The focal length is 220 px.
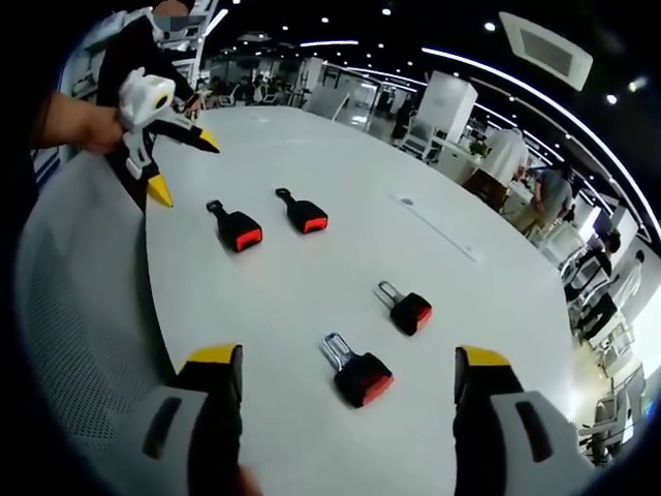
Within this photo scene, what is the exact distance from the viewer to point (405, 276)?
354 millimetres

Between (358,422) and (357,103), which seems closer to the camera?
(358,422)

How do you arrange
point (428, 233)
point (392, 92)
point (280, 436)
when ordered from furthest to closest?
1. point (392, 92)
2. point (428, 233)
3. point (280, 436)

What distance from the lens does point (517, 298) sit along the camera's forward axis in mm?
403

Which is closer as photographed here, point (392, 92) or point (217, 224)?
point (217, 224)

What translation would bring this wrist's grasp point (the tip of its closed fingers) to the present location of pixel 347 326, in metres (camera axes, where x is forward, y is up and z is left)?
(0.137, -0.028, -0.008)

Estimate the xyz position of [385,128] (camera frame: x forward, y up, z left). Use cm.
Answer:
(468.5, 308.4, -117.7)

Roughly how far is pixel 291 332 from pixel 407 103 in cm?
614.6

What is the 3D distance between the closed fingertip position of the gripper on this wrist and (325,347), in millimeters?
119

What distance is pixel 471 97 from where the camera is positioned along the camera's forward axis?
3.323 m

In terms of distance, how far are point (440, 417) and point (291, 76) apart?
629.4cm

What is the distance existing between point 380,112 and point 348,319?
242.25 inches

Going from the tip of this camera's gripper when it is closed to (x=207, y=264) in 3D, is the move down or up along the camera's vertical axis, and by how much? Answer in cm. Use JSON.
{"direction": "up", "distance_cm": 4.7}

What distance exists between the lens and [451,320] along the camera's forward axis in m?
0.307

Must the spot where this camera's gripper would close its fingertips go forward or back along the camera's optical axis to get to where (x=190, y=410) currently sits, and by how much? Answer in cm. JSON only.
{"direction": "back", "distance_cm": 7.7}

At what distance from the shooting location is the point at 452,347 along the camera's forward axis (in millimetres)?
270

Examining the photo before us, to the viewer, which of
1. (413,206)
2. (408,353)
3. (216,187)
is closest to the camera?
(408,353)

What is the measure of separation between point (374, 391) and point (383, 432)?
5.6cm

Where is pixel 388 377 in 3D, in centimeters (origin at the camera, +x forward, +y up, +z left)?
(19.7, -12.8, -5.3)

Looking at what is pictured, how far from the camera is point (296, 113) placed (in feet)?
4.357

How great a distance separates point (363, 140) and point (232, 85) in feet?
15.138

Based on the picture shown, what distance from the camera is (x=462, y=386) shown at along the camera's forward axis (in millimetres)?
75

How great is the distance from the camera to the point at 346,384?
19.2cm

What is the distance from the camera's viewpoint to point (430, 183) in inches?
30.96

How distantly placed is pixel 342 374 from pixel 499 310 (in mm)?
365

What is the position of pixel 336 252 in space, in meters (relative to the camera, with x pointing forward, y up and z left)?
(0.355, 0.002, 0.003)

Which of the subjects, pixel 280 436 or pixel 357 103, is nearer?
pixel 280 436
